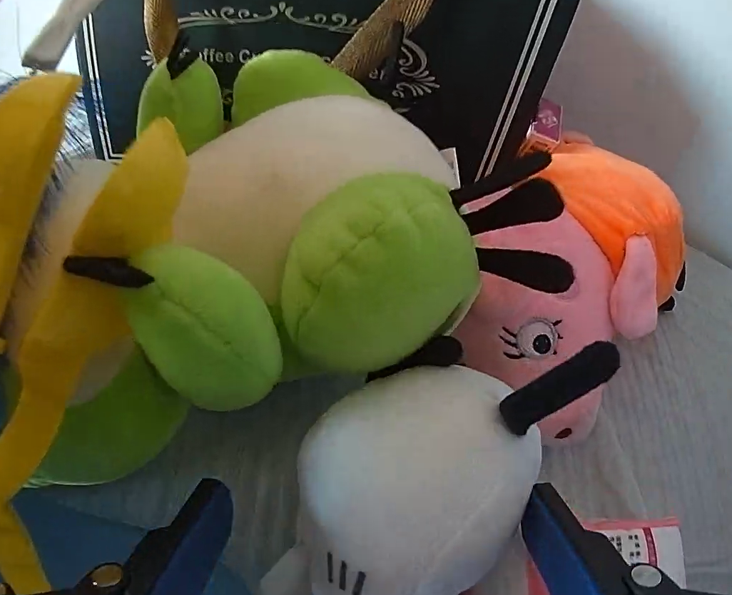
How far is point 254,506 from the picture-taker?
0.150 metres

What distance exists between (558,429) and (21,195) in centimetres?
19.1

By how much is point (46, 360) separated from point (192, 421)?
98 mm

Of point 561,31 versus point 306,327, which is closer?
point 306,327

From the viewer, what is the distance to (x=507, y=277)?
0.115 meters

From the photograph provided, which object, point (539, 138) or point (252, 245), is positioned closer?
point (252, 245)

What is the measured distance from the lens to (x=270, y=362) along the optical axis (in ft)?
0.320

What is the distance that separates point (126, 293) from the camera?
0.266ft

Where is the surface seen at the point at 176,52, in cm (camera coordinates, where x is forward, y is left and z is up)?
(13.6, 7.0, 9.5)

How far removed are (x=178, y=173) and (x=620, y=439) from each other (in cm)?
22.3

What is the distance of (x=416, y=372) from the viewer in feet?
0.354

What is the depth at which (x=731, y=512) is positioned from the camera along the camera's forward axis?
0.168 metres

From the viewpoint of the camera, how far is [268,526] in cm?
14.6

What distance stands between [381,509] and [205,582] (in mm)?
47

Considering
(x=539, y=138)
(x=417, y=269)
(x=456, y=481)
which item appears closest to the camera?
(x=456, y=481)

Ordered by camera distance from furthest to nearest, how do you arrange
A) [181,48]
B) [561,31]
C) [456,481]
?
[561,31] > [181,48] > [456,481]

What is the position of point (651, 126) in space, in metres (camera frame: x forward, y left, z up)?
(0.300, -0.239, 0.158)

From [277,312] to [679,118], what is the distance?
378 millimetres

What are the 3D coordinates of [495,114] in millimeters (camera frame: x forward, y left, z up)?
(218, -69, 102)

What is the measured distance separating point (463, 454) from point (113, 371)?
94mm

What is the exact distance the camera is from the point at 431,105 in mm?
218

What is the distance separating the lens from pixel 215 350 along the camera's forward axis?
0.088 metres
